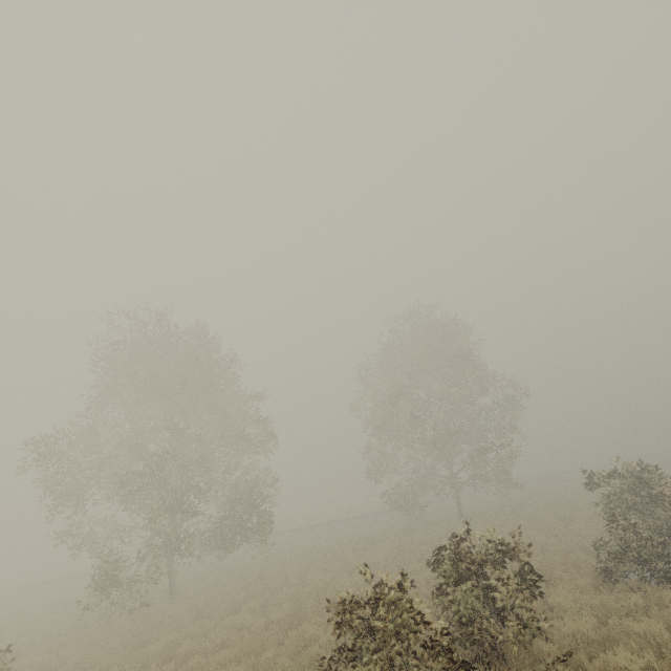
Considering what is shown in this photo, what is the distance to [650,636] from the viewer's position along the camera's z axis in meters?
7.87

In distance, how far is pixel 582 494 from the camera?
29.4m

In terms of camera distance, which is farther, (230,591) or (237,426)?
(237,426)

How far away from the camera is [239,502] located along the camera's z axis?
19.8 meters

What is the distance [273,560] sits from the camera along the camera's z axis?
83.6 feet

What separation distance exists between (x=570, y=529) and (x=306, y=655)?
1738cm

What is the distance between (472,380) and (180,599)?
24458 mm

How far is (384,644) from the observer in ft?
20.5

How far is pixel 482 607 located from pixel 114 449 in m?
22.8

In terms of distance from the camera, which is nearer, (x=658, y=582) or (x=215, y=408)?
(x=658, y=582)

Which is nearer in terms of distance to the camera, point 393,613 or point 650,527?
point 393,613

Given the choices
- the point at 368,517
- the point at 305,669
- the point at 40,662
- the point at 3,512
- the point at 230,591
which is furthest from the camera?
the point at 3,512

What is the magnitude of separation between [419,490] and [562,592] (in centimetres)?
2120

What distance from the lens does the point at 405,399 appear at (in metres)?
28.9

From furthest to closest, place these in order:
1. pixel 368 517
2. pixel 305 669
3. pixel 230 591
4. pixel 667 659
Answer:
pixel 368 517, pixel 230 591, pixel 305 669, pixel 667 659

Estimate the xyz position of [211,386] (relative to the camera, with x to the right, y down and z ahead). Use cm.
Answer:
(-903, 370, 2439)

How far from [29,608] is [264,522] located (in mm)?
18650

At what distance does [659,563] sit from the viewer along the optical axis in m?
10.1

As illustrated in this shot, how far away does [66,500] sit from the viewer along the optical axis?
18922mm

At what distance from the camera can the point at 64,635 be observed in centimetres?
1538

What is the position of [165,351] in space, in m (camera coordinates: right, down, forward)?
(-11.59, 1.11, 22.83)

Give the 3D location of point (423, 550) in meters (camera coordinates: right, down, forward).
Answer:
(5.34, 13.13, 20.45)
